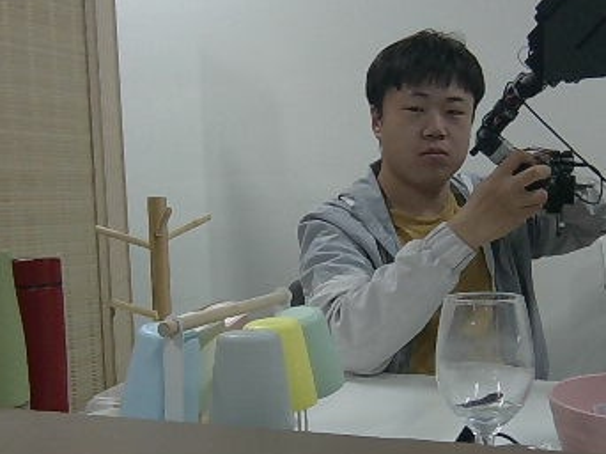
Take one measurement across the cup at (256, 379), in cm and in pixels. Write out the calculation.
Real size ≈ 6.4 cm
Opposite edges: (211, 379), (286, 379)
Apparent size = 286 - 211 = 75 px
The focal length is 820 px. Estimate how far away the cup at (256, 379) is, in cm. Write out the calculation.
Distance from the camera = focal length · real size / apparent size = 820 · 6.4 / 75 = 70.0 cm
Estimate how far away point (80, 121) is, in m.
1.878
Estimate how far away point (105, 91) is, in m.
1.990
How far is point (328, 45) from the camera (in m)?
2.569
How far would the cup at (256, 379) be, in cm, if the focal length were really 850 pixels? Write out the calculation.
Distance from the camera = focal length · real size / apparent size = 850 · 6.4 / 75 = 72.5 cm
